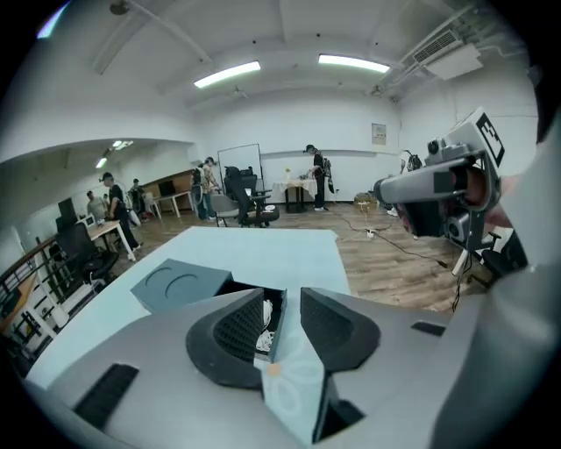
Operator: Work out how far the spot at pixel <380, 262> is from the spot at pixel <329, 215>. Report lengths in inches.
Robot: about 64 inches
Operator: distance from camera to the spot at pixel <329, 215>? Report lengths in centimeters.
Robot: about 282 centimeters
